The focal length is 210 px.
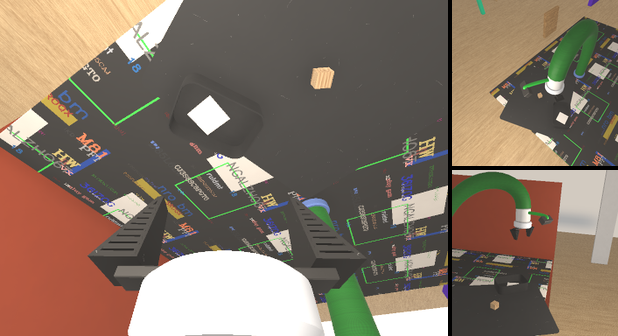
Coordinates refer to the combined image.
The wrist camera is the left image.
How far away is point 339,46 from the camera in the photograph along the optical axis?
0.36 metres

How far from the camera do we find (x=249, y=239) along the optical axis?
2.478 ft

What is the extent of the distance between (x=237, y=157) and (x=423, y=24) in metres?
0.38

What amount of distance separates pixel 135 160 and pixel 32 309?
15.08 inches

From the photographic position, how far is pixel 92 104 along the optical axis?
1.419 ft

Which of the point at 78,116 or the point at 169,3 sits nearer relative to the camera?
the point at 169,3

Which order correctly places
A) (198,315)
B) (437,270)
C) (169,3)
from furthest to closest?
(437,270), (169,3), (198,315)

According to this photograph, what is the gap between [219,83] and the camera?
15.75 inches

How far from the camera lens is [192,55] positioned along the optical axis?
369mm

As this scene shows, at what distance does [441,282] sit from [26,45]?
2.20 m

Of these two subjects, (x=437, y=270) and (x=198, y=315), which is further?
(x=437, y=270)

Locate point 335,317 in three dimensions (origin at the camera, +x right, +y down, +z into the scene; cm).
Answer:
(20.4, 27.2, 38.2)

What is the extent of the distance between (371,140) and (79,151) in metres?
0.69

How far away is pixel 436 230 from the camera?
703mm

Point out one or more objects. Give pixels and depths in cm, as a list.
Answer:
- block [322, 78]: 36.5 cm
- tile [208, 116]: 43.8 cm

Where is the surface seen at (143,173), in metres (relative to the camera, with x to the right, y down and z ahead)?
(-0.215, 0.015, 0.556)

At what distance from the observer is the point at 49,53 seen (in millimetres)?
972

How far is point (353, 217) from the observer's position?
2.176 feet
